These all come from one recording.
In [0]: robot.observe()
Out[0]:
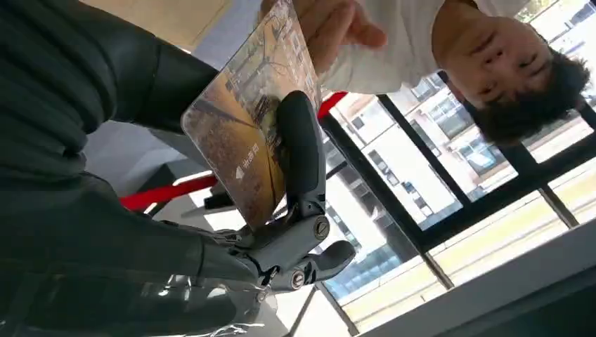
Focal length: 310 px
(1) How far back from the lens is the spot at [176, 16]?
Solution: I'd say 537 mm.
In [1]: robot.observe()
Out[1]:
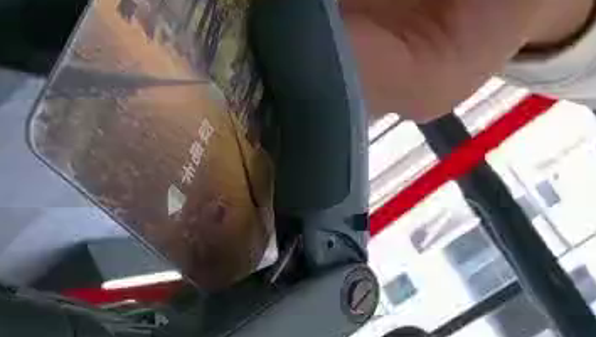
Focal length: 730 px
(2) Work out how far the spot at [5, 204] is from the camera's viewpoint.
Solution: I'd estimate 2677 mm.
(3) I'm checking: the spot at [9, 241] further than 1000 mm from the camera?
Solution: Yep
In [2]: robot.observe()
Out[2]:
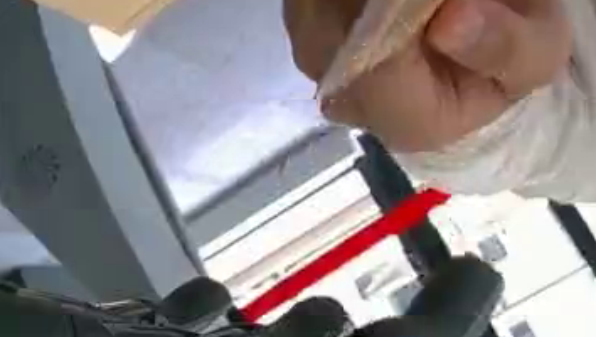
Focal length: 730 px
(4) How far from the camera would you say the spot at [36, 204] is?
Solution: 1359 mm, roughly.
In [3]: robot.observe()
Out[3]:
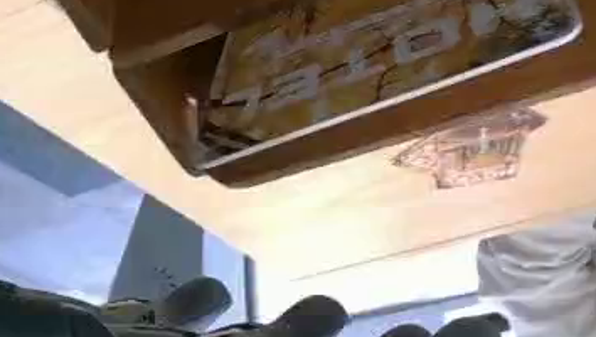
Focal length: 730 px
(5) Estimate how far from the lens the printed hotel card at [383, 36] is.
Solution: Depth: 105 mm.
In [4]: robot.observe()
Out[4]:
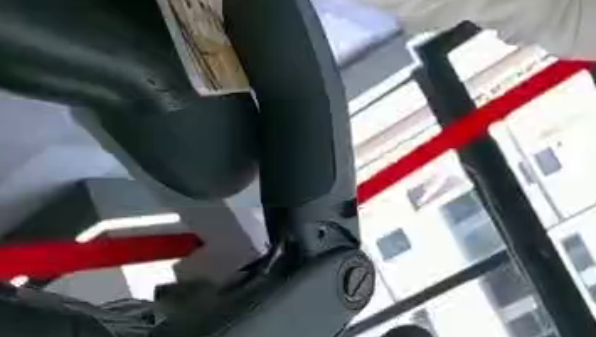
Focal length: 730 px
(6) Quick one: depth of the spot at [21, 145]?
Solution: 2809 mm or so.
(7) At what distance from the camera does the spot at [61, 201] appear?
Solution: About 3541 mm.
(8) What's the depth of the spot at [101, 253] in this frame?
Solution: The camera is 1175 mm from the spot at [101, 253].
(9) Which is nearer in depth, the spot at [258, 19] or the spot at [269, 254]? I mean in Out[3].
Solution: That's the spot at [258, 19].
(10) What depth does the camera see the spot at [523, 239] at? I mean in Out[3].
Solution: It's roughly 818 mm from the lens.
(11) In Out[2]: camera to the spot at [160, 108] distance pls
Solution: Roughly 2653 mm.
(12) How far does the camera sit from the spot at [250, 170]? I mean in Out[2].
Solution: I'd say 3733 mm.
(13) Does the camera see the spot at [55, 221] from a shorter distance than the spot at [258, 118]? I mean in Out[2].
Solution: Yep
